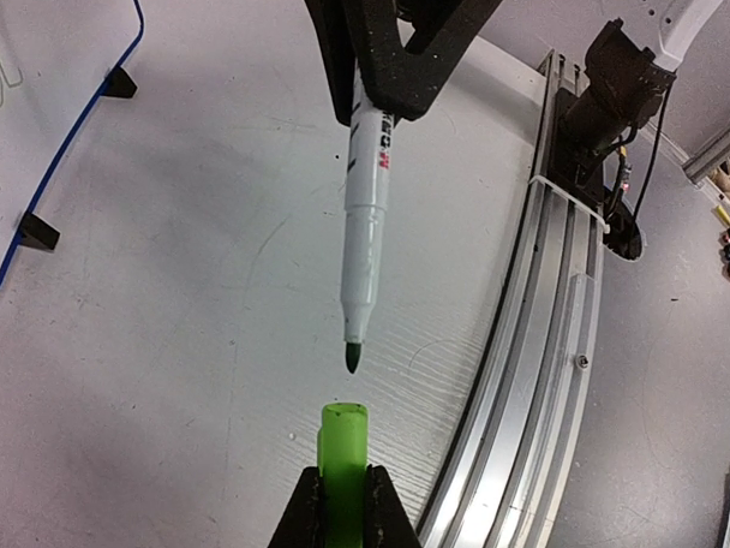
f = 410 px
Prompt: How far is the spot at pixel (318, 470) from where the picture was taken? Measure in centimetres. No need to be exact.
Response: about 9 centimetres

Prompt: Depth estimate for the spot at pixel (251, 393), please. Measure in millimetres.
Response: about 226 millimetres

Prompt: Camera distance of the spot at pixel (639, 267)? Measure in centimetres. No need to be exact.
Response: about 37 centimetres

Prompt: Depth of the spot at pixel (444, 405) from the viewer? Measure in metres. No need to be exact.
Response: about 0.26 metres

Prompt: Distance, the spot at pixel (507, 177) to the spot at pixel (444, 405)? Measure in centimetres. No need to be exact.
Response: about 23 centimetres

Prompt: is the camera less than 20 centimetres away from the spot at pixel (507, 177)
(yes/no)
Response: no

